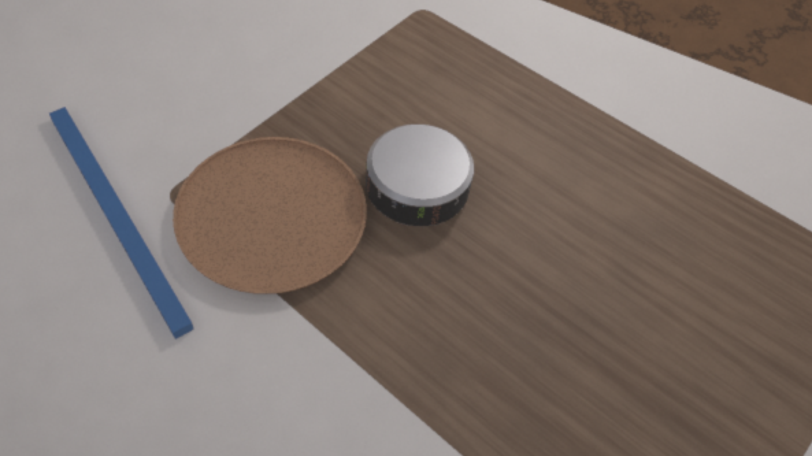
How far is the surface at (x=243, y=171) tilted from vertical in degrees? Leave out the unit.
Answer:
90
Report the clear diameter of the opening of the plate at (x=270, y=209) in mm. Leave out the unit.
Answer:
148
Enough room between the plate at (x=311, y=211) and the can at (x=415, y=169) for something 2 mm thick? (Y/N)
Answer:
Y
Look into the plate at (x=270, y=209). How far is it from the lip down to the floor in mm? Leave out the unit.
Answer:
9
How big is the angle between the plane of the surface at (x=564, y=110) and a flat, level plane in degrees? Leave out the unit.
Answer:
0
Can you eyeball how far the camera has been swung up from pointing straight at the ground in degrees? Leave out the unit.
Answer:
35
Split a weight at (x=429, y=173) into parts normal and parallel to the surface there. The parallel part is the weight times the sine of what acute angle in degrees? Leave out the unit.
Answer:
0
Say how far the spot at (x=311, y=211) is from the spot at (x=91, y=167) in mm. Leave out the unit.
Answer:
188
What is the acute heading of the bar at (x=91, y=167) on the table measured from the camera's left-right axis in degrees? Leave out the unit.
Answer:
54
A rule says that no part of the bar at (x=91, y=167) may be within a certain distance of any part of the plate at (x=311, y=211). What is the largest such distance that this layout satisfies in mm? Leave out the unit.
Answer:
20
